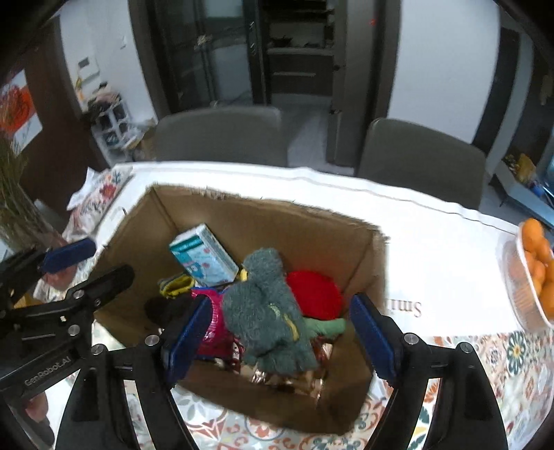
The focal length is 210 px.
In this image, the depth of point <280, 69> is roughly 90.2 inches.
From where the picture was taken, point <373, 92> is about 36.5 inches away.
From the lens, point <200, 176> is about 17.4 inches away.
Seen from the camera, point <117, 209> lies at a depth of 16.1 inches.
